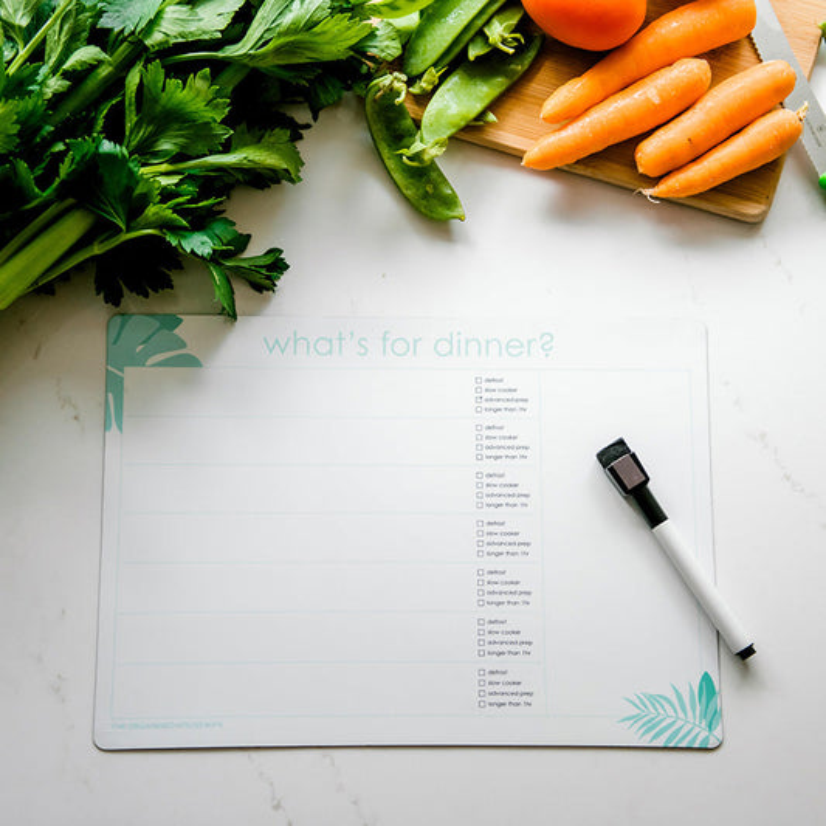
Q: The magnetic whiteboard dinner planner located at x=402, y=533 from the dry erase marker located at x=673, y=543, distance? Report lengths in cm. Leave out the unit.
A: 13.8
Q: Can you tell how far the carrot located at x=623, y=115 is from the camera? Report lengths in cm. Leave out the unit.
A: 59.4
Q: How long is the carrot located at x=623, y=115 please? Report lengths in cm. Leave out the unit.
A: 10.8
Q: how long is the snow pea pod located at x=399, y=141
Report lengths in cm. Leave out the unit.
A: 8.0
